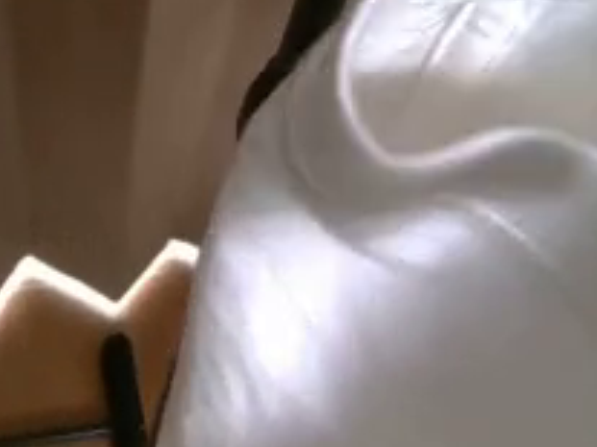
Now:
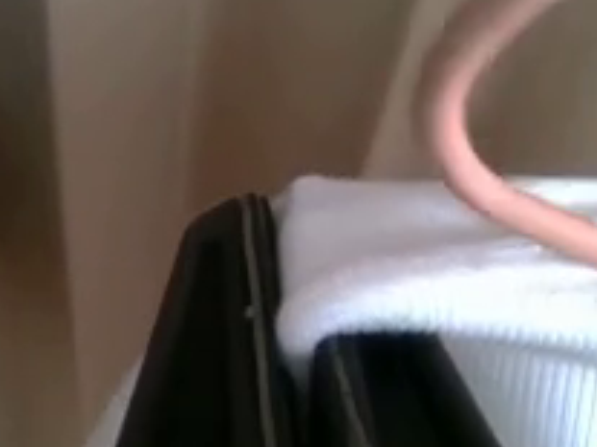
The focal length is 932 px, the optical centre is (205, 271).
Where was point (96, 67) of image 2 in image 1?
out of view
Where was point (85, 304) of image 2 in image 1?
out of view
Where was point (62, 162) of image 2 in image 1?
out of view
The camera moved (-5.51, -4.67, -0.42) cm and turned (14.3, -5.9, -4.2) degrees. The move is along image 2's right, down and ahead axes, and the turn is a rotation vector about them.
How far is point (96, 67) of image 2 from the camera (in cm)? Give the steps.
Same point in image 1: out of view, so can't triangulate
Depth by eye ≈ 54.5 cm
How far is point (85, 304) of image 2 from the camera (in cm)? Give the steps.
Same point in image 1: out of view, so can't triangulate
Depth by eye ≈ 72.7 cm
